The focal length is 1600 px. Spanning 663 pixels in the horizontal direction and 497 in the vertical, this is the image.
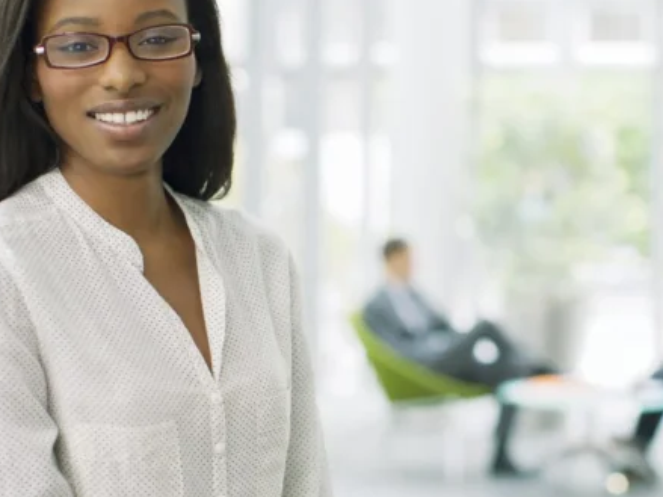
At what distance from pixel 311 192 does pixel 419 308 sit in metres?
2.47

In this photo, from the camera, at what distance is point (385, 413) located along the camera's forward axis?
36.5ft

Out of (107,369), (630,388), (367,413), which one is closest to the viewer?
(107,369)

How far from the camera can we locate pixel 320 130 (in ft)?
39.2

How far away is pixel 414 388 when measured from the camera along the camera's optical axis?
9.09m

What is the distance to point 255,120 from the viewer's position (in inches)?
442

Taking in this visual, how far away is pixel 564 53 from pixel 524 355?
361 centimetres

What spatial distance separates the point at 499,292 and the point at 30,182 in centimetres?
1111

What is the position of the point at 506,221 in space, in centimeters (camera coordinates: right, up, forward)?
(138, 21, 1252)

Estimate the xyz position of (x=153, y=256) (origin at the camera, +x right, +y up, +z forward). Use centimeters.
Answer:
(-17, -1, 152)

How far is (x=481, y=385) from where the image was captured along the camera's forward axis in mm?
8968

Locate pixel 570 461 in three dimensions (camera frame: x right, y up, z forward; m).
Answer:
(1.36, -1.22, 9.04)

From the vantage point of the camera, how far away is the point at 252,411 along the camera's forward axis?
150 centimetres

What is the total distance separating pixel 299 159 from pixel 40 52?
10.4m

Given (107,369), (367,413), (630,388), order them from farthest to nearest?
(367,413), (630,388), (107,369)

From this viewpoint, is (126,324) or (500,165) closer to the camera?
(126,324)

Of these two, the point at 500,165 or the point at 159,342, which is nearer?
the point at 159,342

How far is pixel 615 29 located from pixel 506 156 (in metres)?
1.30

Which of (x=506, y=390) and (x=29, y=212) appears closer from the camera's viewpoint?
(x=29, y=212)

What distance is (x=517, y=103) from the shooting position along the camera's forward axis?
12.5 metres

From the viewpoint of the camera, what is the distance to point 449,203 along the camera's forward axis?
40.4 feet

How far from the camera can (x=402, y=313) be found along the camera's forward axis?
960cm

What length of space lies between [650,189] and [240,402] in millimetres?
10860
